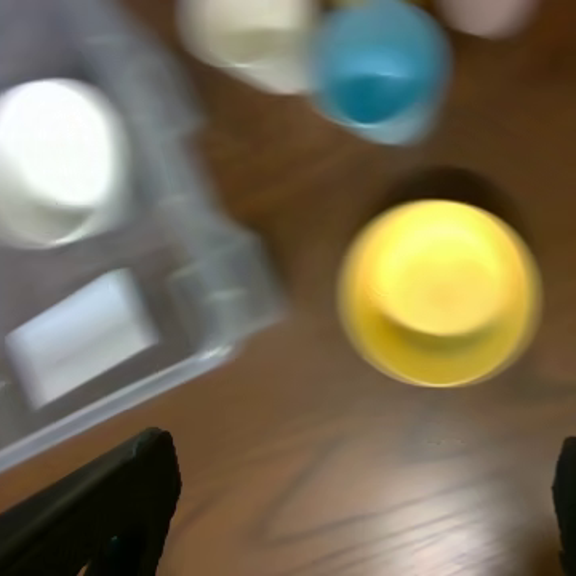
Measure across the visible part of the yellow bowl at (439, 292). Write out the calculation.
Actual span ~ 12.0 cm
Edges: (439, 200), (439, 386)
Span in pixels = 386 - 200 = 186 px
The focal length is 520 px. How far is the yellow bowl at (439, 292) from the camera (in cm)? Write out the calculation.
Depth = focal length * actual span / span in pixels = 520 * 12.0 / 186 = 33.5 cm
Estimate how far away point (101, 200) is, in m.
0.410
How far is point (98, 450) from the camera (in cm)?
43.4
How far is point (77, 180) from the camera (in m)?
0.403
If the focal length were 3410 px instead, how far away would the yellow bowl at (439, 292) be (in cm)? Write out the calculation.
Depth = focal length * actual span / span in pixels = 3410 * 12.0 / 186 = 220.0 cm
